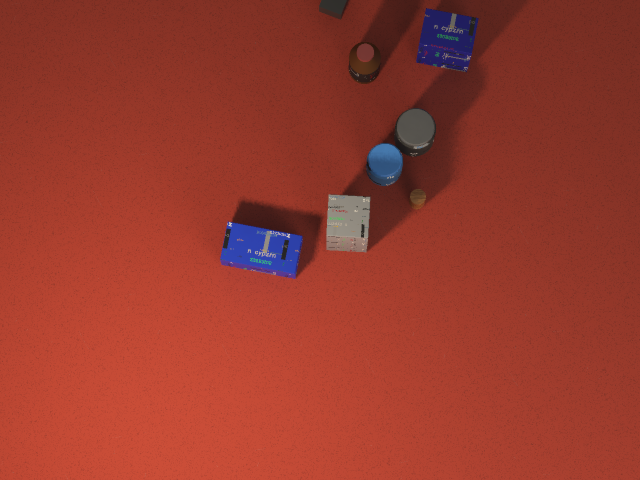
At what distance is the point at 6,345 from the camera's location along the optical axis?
184.49 inches

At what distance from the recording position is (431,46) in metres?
4.587

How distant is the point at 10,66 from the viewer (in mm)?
4751

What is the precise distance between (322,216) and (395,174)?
0.542 feet

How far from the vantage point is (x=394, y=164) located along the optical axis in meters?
4.622

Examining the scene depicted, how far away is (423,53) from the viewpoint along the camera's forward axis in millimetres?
4658

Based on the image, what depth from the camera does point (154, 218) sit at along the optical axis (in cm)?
471.5

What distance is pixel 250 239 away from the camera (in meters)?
4.629

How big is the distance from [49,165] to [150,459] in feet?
1.815

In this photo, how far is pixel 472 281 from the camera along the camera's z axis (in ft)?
15.415

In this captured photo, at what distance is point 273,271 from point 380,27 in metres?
0.488

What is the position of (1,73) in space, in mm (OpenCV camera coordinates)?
(-569, -297, 4749)

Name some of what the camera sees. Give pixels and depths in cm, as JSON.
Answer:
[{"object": "box", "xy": [347, 223], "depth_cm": 451.4}, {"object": "jar", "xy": [384, 164], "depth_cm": 462.2}]

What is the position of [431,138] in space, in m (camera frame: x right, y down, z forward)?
(0.195, -0.177, 4.638)

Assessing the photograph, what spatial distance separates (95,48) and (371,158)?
21.52 inches
